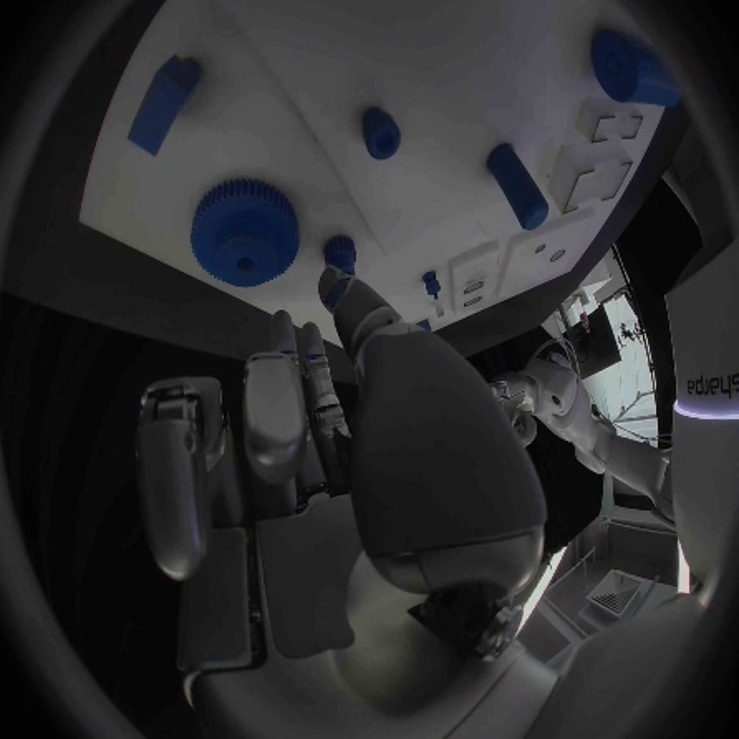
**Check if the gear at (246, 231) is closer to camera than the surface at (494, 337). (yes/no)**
Yes

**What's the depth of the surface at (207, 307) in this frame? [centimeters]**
Approx. 15.8 centimeters

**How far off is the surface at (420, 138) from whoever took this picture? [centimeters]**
Approx. 7.7 centimeters

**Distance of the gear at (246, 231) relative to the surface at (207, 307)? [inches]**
Approx. 4.1 inches

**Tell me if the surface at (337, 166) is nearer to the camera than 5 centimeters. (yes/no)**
No

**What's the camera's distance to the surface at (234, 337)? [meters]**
Approx. 0.215 meters

